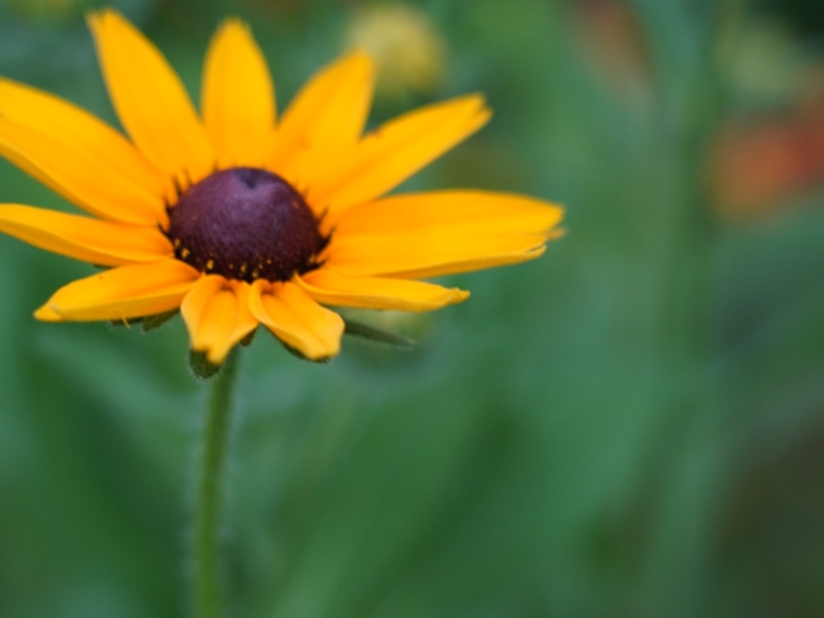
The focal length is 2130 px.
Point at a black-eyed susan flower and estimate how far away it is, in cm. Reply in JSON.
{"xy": [245, 194], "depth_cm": 25.2}
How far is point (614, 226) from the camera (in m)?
0.447
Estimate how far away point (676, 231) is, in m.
0.377
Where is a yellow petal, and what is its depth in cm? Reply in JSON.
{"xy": [451, 214], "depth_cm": 25.9}
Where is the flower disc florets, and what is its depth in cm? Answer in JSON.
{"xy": [246, 226], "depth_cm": 24.8}
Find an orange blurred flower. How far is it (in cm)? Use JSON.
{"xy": [803, 146], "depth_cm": 55.1}
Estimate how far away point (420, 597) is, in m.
0.363
